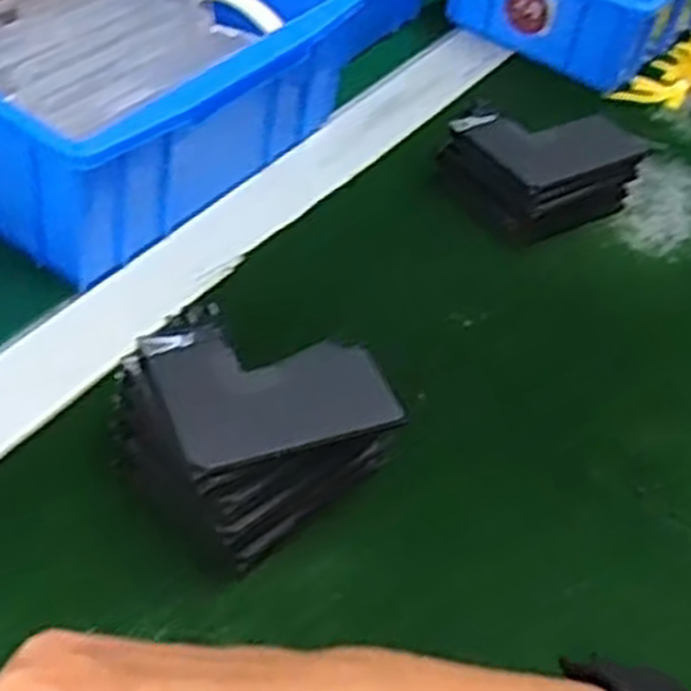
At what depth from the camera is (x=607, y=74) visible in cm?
62.8

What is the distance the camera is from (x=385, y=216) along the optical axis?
0.524 m

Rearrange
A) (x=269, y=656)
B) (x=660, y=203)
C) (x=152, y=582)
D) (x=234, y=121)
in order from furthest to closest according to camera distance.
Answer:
(x=660, y=203) > (x=234, y=121) > (x=152, y=582) > (x=269, y=656)

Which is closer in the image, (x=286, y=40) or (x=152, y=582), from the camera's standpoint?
(x=152, y=582)

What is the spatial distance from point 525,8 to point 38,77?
319mm

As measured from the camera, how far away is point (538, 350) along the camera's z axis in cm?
47.0

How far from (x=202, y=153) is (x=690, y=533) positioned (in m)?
0.257

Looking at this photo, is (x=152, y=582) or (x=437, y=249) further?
(x=437, y=249)

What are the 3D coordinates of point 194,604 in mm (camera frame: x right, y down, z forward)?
(-52, 87, 364)

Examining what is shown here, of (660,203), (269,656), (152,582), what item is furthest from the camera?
(660,203)

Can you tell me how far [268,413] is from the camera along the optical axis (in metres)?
0.362

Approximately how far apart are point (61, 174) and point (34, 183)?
2.3 cm

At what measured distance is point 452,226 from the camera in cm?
52.1

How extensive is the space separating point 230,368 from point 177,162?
13.2 centimetres

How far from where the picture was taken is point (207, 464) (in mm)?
342

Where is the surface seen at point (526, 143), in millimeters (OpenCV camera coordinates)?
(88, -99, 521)

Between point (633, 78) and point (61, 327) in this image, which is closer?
point (61, 327)

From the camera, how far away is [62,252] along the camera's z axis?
44.5cm

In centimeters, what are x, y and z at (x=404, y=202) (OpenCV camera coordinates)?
(2.9, -7.2, 53.2)

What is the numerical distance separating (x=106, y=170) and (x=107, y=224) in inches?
1.23

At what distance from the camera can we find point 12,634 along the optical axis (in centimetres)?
34.9

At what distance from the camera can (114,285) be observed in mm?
471

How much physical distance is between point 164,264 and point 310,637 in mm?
199
